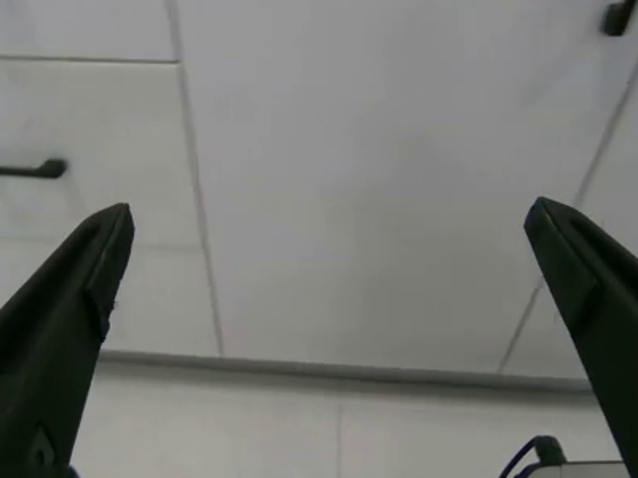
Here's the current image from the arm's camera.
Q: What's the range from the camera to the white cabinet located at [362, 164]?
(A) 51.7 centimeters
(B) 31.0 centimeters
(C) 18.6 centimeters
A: A
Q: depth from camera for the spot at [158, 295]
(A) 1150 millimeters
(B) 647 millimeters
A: B
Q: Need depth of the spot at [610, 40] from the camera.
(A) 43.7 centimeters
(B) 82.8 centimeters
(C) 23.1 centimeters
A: A
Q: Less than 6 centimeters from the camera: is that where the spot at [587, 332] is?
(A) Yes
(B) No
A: B
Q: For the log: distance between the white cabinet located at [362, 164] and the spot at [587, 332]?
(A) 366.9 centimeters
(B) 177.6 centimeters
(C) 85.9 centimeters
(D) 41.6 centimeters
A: D
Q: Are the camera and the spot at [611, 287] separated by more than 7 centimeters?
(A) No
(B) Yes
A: B
